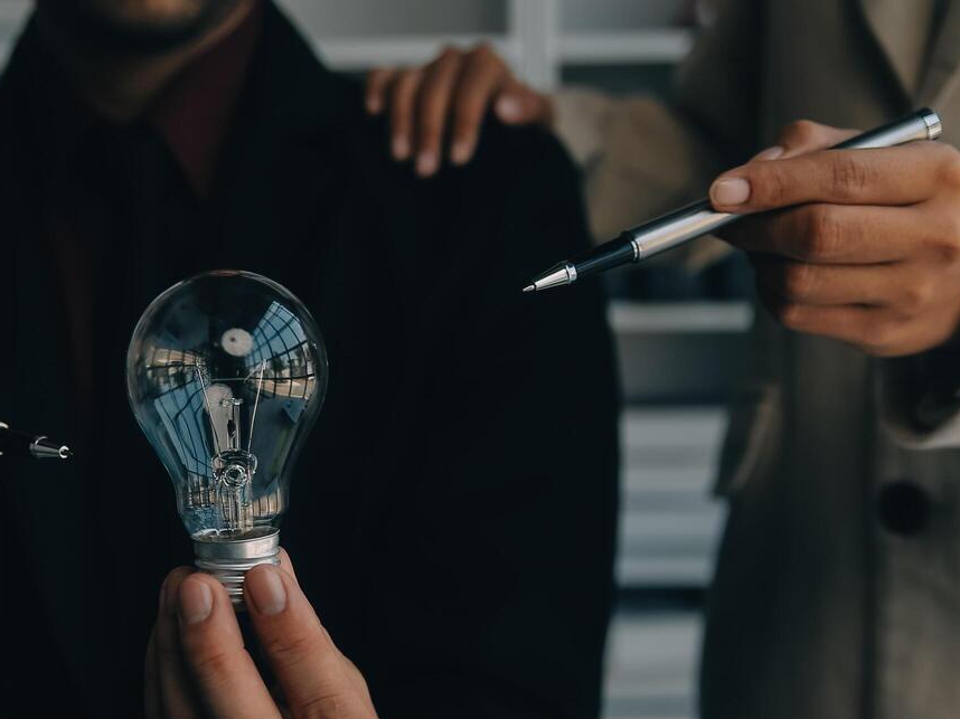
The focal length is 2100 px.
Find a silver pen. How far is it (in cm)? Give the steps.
Location: (709, 216)
Endpoints: (521, 291), (935, 117)
Apparent span = √((935 − 521)² + (291 − 117)²) = 449 px
Actual span ≈ 13.6 cm
Distance from the camera = focal length × actual span / apparent span = 2100 × 13.6 / 449 = 63.6 cm
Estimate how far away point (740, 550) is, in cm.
86.7
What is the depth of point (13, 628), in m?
0.82
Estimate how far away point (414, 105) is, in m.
0.85
